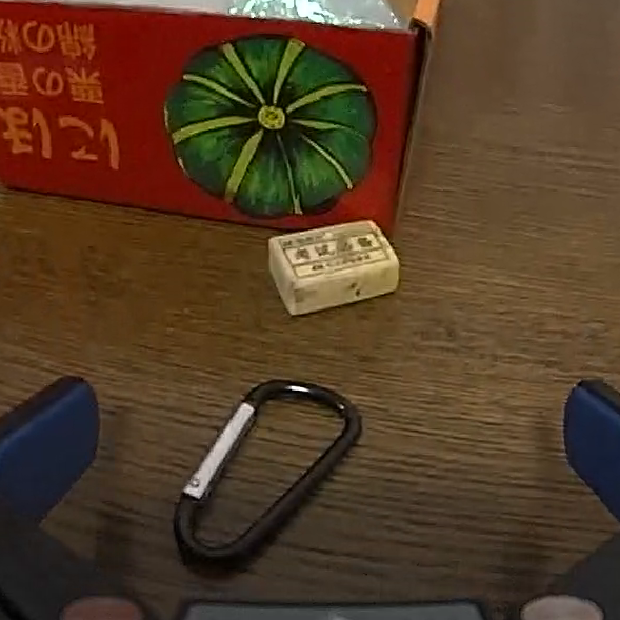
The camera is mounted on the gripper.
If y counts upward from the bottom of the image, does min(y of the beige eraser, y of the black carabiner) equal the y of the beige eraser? No
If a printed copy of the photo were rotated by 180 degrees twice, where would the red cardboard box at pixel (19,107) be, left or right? Left
